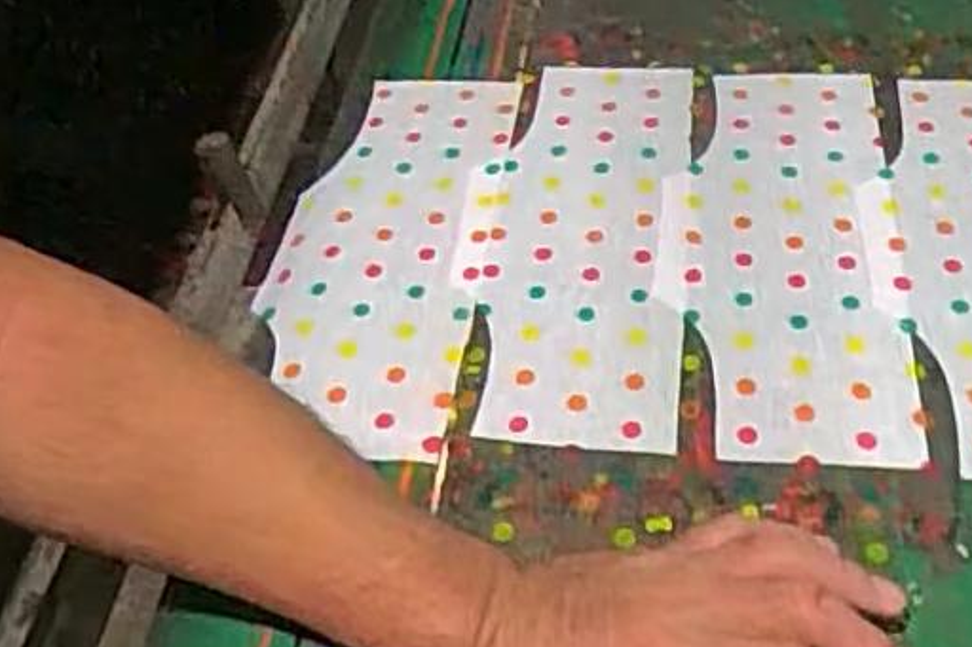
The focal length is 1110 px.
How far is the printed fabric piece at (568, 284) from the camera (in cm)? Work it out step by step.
Endpoints: (590, 66), (568, 447)
Actual size ~ 22.3 cm
Size in the image = sqrt((590 - 568)**2 + (447 - 66)**2) = 382 px
Distance = focal length * actual size / size in the image = 1110 * 22.3 / 382 = 64.8 cm
